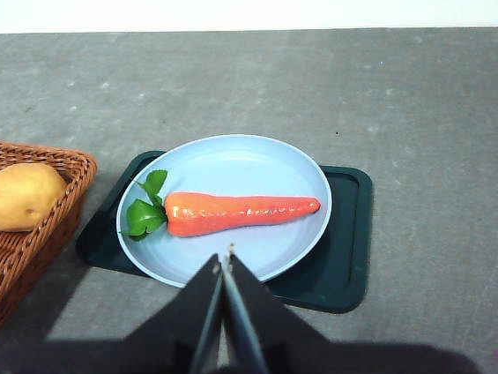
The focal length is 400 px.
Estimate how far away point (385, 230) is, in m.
0.359
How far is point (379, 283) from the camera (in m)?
0.322
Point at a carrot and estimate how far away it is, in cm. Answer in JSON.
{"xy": [195, 214], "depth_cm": 34.7}
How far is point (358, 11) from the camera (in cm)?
64.6
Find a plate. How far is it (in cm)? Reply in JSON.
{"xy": [230, 164], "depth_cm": 43.3}
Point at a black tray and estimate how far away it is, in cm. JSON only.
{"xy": [326, 281], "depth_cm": 32.2}
